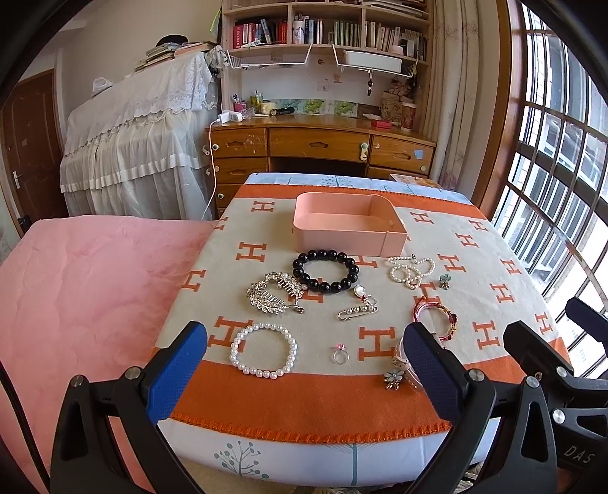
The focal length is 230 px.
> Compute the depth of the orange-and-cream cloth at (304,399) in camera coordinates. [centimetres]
20.2
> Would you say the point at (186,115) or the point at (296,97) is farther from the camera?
point at (296,97)
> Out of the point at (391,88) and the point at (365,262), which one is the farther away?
point at (391,88)
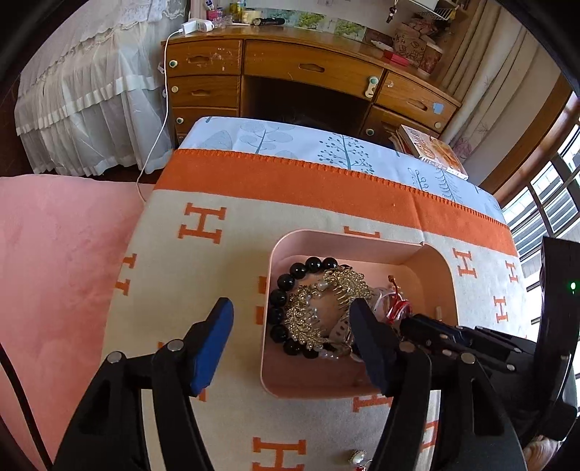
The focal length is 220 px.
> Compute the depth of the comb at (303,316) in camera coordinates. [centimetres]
17.1
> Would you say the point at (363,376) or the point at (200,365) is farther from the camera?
point at (363,376)
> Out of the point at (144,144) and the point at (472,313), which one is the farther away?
point at (144,144)
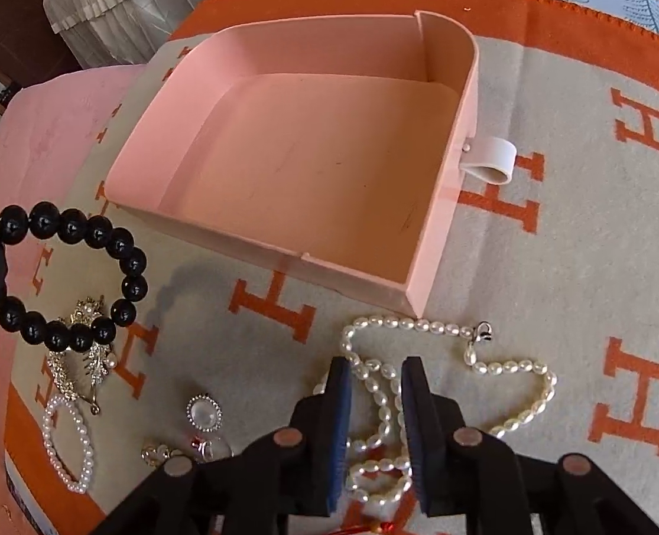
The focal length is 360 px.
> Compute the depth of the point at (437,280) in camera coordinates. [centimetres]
14.7
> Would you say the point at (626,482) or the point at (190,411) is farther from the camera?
point at (190,411)
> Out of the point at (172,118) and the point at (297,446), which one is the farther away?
point at (172,118)
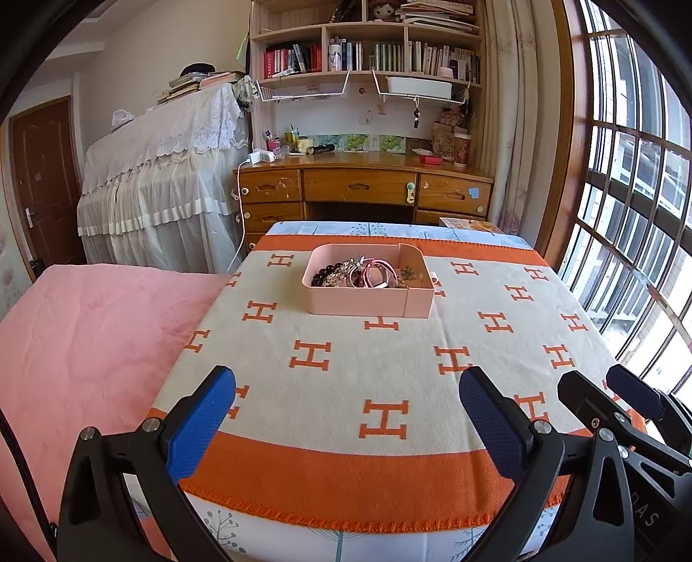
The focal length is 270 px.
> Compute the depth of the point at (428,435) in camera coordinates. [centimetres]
22.4
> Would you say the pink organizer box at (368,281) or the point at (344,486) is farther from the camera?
pink organizer box at (368,281)
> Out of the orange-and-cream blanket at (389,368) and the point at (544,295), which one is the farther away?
point at (544,295)
